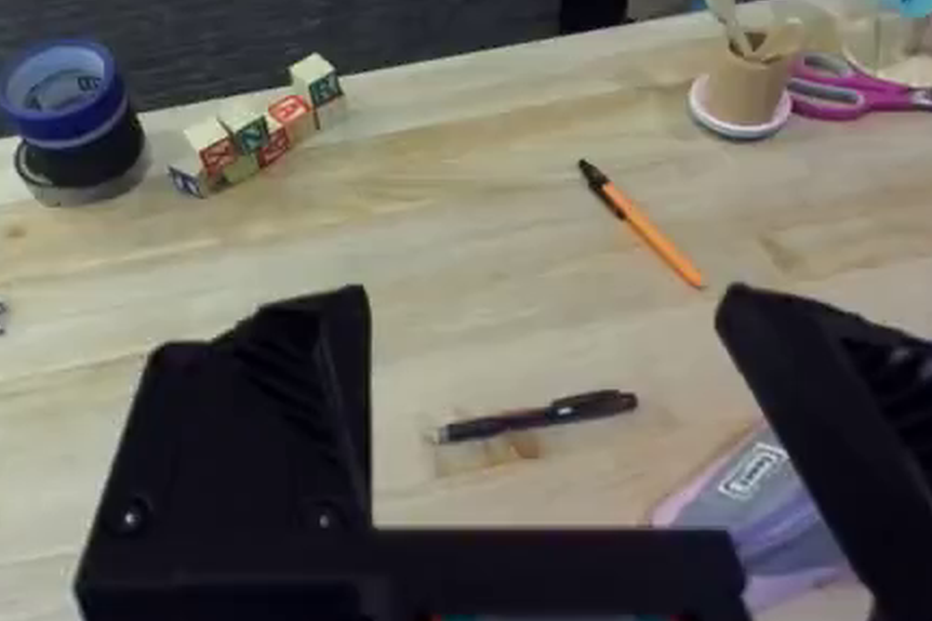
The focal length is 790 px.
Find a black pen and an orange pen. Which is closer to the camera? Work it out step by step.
Black pen: pixel (591, 405), depth: about 52.4 cm
Orange pen: pixel (600, 185), depth: about 63.6 cm
Comparison: 52.4 < 63.6
Closer: black pen
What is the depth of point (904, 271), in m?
0.569
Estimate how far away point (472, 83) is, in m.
0.732
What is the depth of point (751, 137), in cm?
64.9
